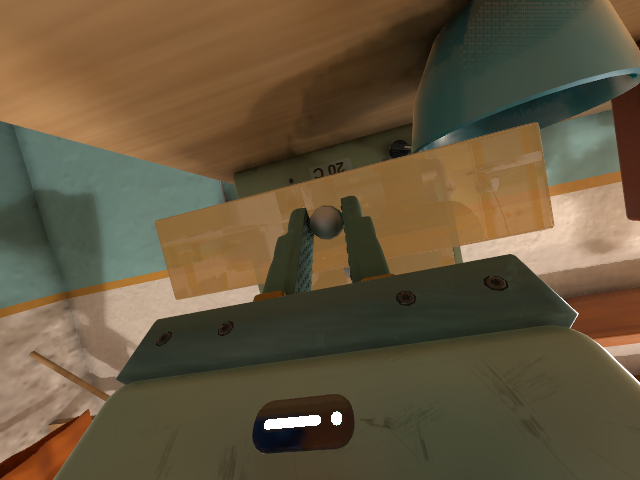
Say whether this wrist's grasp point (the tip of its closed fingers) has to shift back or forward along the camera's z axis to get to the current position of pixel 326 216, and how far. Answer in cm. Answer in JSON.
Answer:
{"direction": "back", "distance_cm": 1.8}

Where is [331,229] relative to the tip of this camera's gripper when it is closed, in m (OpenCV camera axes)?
(0.002, 0.010, -0.017)

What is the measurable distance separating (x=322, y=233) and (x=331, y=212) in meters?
0.01

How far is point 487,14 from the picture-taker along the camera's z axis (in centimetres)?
12.4

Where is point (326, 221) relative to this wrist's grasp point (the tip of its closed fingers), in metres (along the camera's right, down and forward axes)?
(-0.001, 0.005, -0.018)

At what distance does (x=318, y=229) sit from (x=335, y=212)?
14mm

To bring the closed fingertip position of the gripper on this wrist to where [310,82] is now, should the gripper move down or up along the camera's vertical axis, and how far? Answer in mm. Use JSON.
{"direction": "up", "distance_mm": 104}

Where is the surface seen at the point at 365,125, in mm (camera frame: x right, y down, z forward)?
(57, -142, 286)

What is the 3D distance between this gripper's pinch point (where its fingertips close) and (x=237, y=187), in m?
0.24

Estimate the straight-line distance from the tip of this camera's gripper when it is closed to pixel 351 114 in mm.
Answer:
154

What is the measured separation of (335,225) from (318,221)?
1.0 centimetres

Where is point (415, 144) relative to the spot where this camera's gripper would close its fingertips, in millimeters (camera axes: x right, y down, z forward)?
(65, -53, 15)

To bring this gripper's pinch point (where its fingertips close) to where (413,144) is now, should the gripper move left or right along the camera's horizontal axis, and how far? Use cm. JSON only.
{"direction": "right", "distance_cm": 6.5}

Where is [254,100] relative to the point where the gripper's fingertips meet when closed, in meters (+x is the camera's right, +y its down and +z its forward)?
(-0.056, -0.095, 0.030)

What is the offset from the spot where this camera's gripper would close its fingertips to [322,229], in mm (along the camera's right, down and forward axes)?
(-3, 10, -17)

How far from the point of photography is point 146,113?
16.8 cm

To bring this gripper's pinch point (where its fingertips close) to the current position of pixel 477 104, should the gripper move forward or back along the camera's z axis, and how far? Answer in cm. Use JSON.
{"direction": "back", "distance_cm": 3.0}

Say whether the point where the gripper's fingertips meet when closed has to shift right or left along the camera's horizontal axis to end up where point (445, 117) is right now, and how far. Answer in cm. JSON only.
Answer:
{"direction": "right", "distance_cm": 7.0}

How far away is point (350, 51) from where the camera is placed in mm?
152

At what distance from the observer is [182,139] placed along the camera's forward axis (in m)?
0.22
